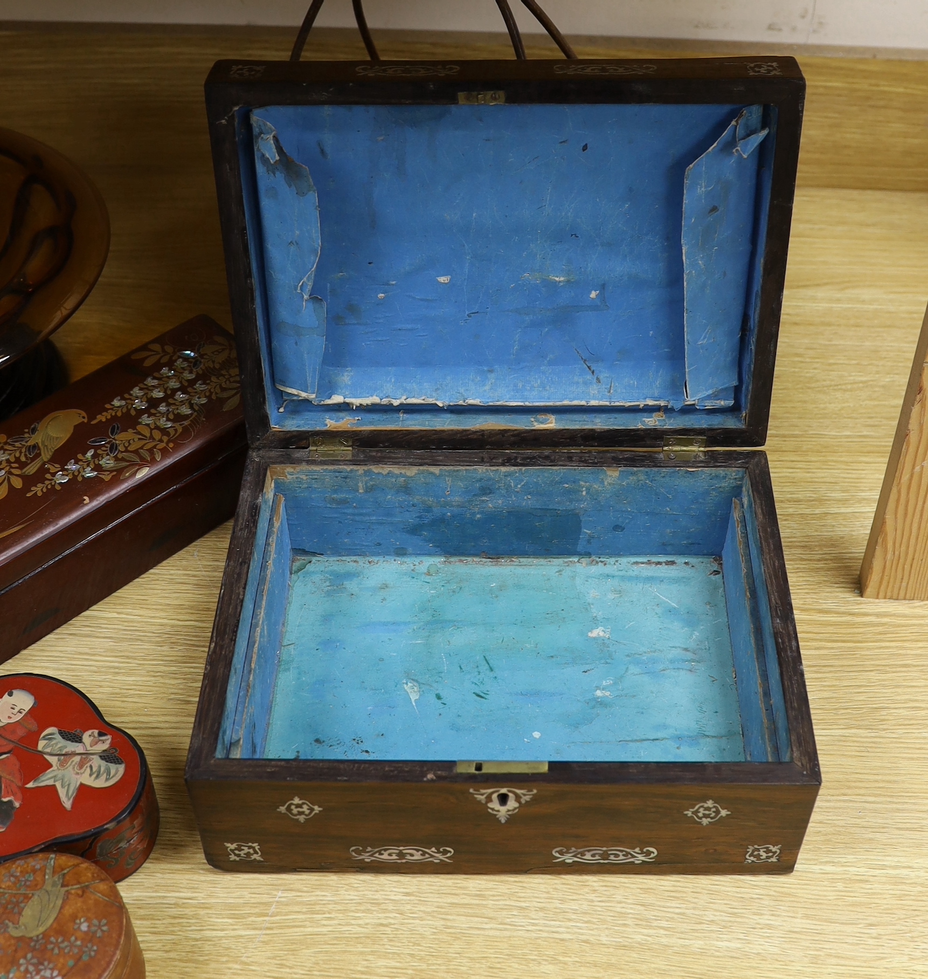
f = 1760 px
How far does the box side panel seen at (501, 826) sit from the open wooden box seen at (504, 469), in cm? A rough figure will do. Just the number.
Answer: 22
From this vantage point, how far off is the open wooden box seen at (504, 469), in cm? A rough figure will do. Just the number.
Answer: 97
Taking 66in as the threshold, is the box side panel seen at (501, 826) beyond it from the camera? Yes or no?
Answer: no
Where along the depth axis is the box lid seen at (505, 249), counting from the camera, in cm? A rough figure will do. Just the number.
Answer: 94
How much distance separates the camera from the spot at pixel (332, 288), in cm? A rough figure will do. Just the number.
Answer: 95
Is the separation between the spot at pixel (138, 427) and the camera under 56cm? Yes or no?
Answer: no
